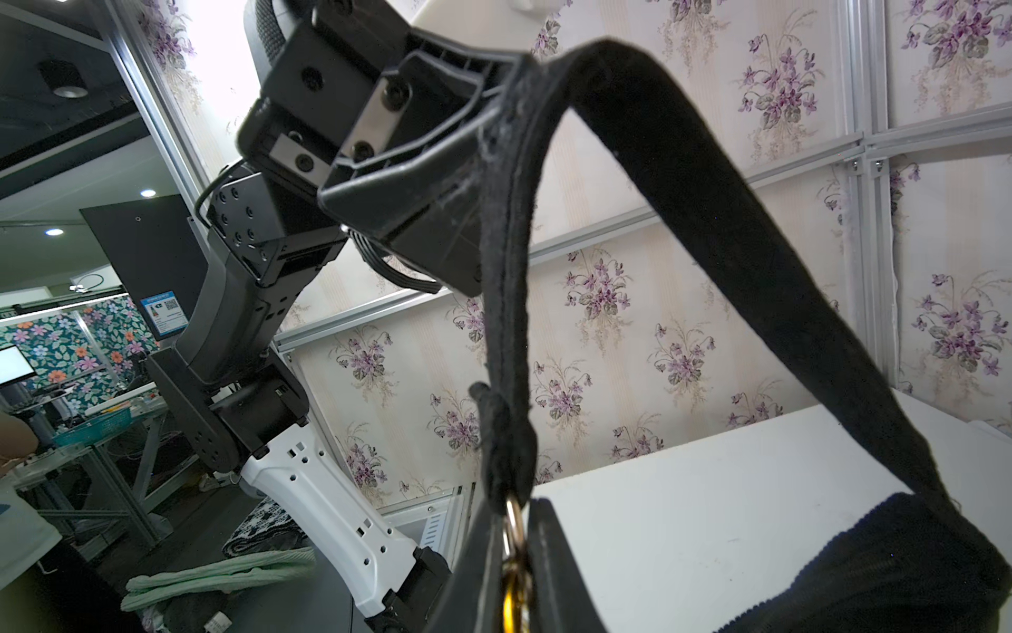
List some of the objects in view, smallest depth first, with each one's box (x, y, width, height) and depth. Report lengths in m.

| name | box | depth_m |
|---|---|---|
| floral curtain | [116, 0, 728, 330] | 0.537 |
| floral curtain | [293, 167, 554, 339] | 0.653 |

